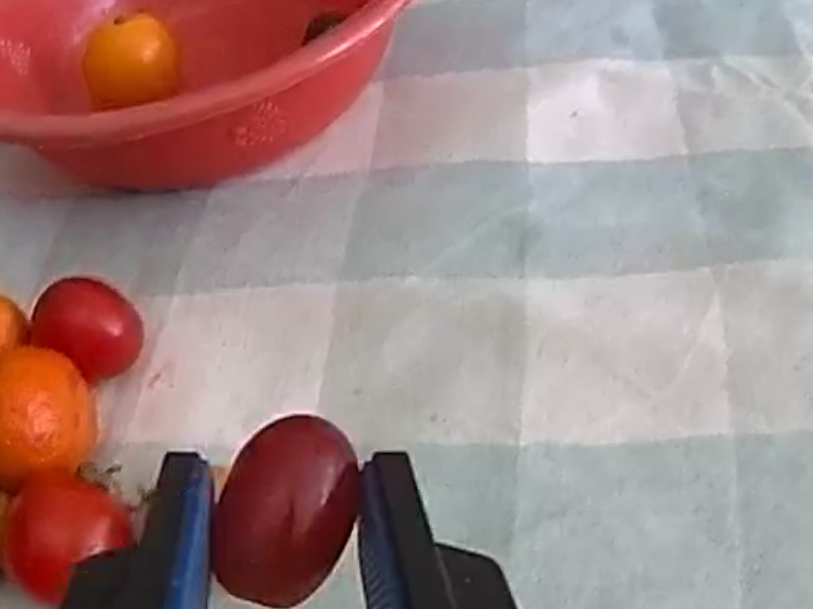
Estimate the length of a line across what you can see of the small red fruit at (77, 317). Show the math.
True size ~ 3.3 cm
Edges: (41, 294), (137, 357)
Apparent size = sqrt((137 - 41)**2 + (357 - 294)**2) = 115 px
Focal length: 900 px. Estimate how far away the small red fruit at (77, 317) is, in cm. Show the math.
Distance from the camera = focal length * true size / apparent size = 900 * 3.3 / 115 = 25.8 cm
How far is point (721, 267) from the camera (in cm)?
23.0
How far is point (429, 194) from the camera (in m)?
0.282
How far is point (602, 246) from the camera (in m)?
0.249
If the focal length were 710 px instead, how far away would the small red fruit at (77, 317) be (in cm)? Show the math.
Distance from the camera = focal length * true size / apparent size = 710 * 3.3 / 115 = 20.4 cm
